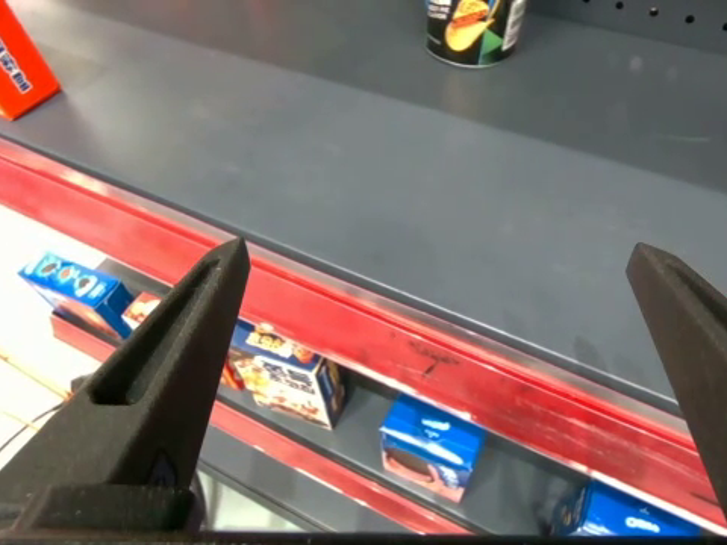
Determine whether the point at (352, 459) is positioned at a distance of less than 100 centimeters from the camera. (Y/N) Answer: Y
Find the distance between the point at (529, 308) and the point at (293, 280). Answer: 12.5 centimeters
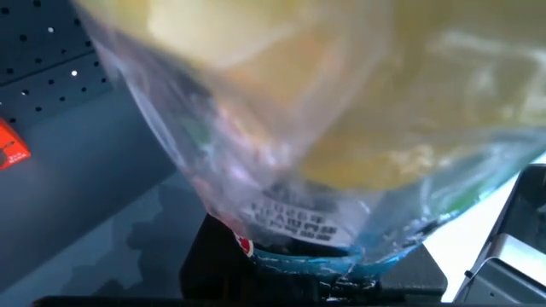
Determine whether the point at (59, 16) is positioned at a distance of less than 12 centimeters from the camera. (Y/N) Answer: N
Find the distance between the point at (500, 212) and the point at (39, 105). Answer: 74.8 centimeters
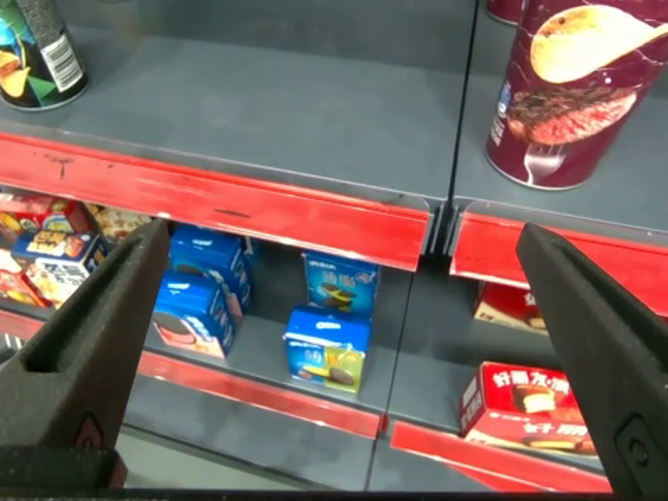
Determine whether the point at (621, 195) is positioned at a distance of less than 60 centimeters from the camera. (Y/N) Answer: Y
Find the distance between the point at (215, 302) and the point at (299, 336). Answer: 10.2 centimeters
